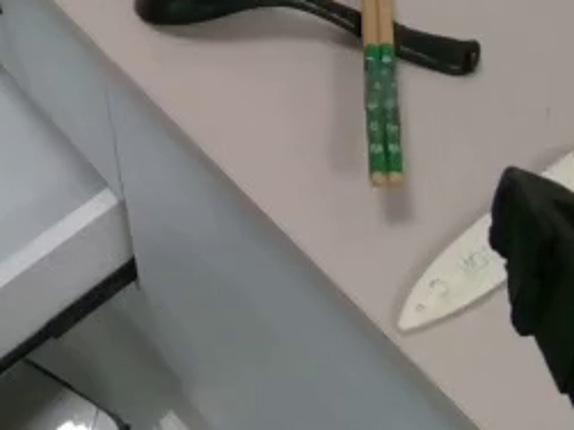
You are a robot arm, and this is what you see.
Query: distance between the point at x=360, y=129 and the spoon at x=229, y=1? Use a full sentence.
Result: In the real scene, the point at x=360, y=129 and the spoon at x=229, y=1 are separated by 8.5 centimetres, point to point.
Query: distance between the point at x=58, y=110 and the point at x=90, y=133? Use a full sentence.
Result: In the real scene, the point at x=58, y=110 and the point at x=90, y=133 are separated by 5.1 centimetres, point to point.
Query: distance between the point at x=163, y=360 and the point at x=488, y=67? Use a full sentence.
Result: In the real scene, the point at x=163, y=360 and the point at x=488, y=67 are separated by 72.3 centimetres, point to point.
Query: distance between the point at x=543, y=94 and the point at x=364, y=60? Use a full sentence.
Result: In the real scene, the point at x=543, y=94 and the point at x=364, y=60 are separated by 8.3 centimetres, point to point.
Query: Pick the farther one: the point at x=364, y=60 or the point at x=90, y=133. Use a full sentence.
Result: Between the point at x=364, y=60 and the point at x=90, y=133, the one lying at greater depth is the point at x=90, y=133.
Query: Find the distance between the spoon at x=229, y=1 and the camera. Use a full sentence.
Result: The camera sees the spoon at x=229, y=1 at a depth of 34.7 centimetres.
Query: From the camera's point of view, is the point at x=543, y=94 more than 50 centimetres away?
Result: Nope
